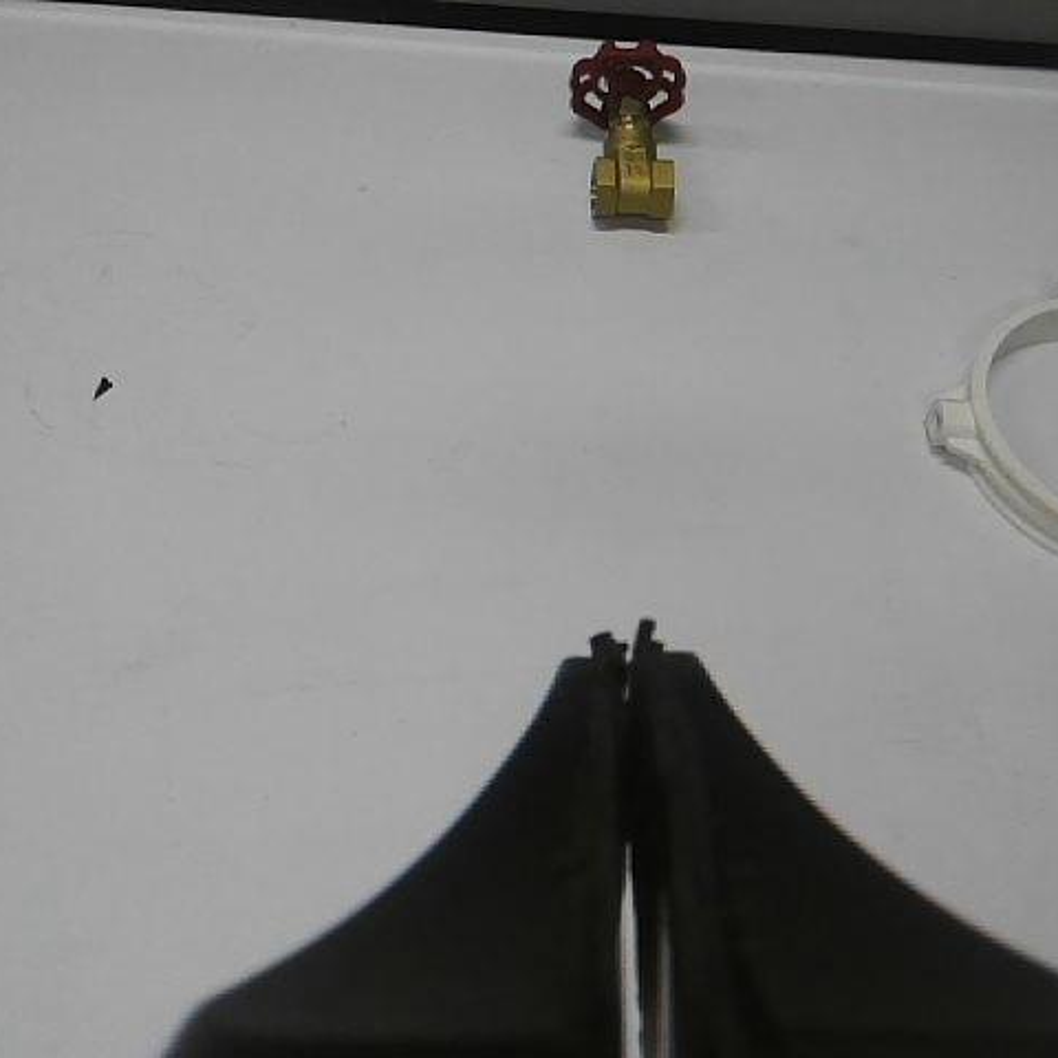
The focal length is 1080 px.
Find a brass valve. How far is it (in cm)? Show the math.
Position in the image: (629, 89)
Endpoints: (623, 213), (629, 50)
Span in pixels = √((629 - 623)² + (213 - 50)²) = 163 px
Physical span ≈ 7.3 cm
Depth = focal length · physical span / span in pixels = 1080 · 7.3 / 163 = 48.4 cm
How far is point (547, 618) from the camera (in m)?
0.36
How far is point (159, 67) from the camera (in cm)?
49.5
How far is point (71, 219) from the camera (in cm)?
43.7
